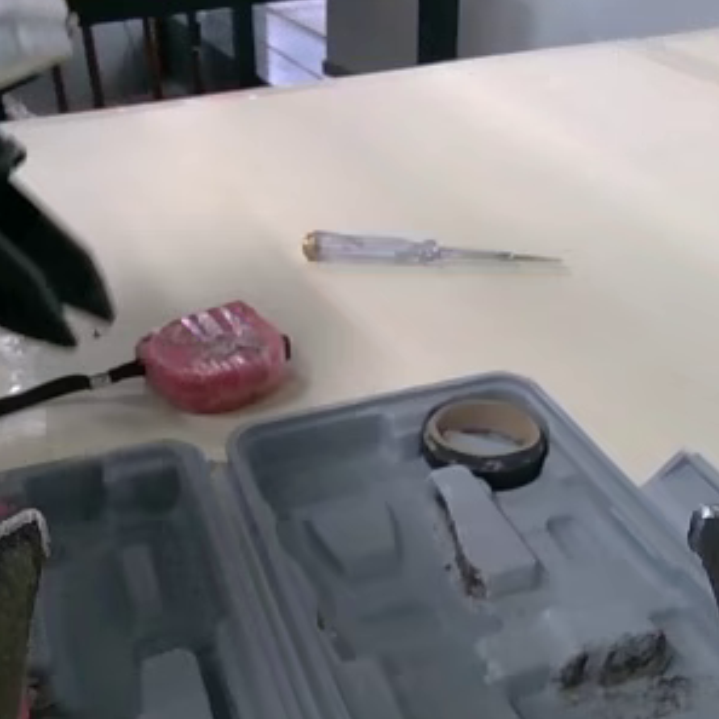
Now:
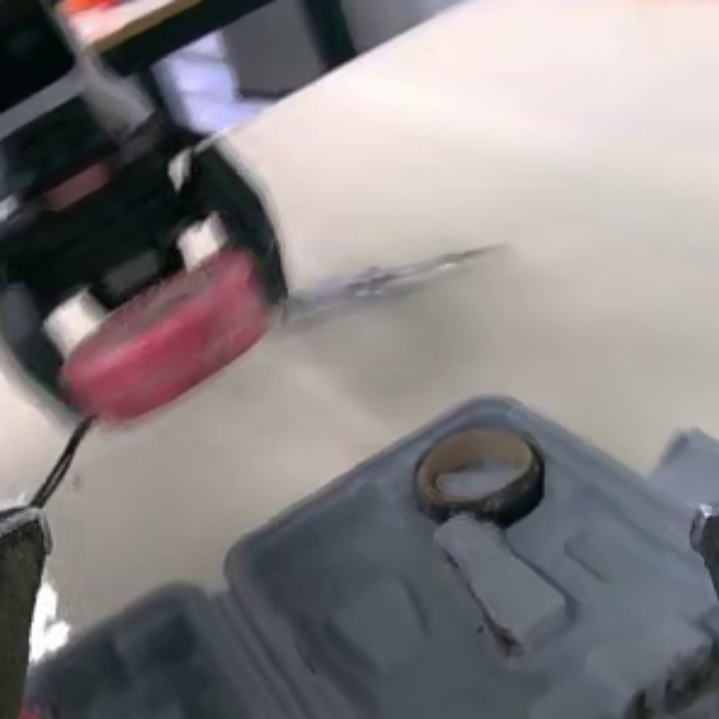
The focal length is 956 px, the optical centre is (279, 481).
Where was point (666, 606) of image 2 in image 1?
[626, 594]
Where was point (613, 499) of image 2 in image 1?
[605, 493]
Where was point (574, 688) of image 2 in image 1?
[526, 634]
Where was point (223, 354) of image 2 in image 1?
moved
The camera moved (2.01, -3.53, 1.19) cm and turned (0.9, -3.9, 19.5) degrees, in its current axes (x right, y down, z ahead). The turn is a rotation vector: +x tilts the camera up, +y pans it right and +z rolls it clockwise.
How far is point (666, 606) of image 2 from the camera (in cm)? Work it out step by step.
In image 1: (626, 594)
Lens distortion: small
Corrected for the turn = (626, 594) rotated by (-0.9, 3.9, -19.5) degrees = (722, 475)
Parallax in y = 475 - 606 = -131 px
Pixels from centre = 475 - 481 = -6 px
Depth = (focal length * move down - pixels from centre * move ahead) / parallax = (956 * (-3.53) - (-6) * 1.19) / (-131) = (-3374.68 - (-7.14)) / (-131) = -3367.54 / (-131) = 25.7 cm
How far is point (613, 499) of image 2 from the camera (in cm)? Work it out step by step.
In image 1: (605, 493)
Lens distortion: small
Corrected for the turn = (605, 493) rotated by (-0.9, 3.9, -19.5) degrees = (665, 385)
Parallax in y = 385 - 499 = -114 px
Pixels from centre = 385 - 481 = -96 px
Depth = (focal length * move down - pixels from centre * move ahead) / parallax = (956 * (-3.53) - (-96) * 1.19) / (-114) = (-3374.68 - (-114.24)) / (-114) = -3260.44 / (-114) = 28.6 cm
